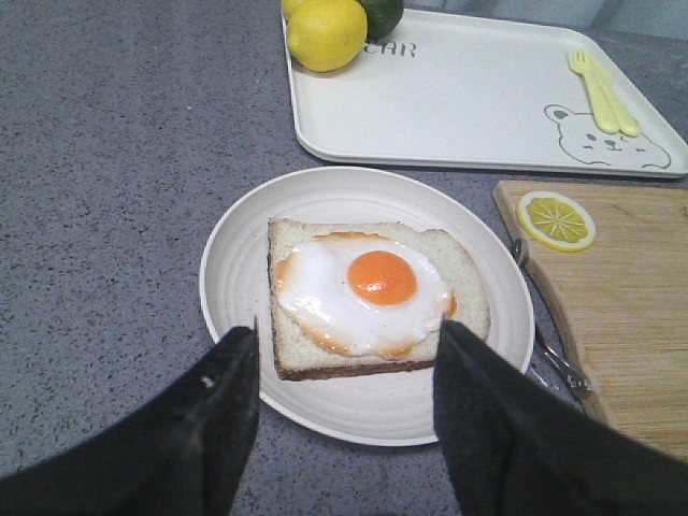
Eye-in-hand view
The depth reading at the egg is 0.309 metres.
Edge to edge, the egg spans 0.090 metres.
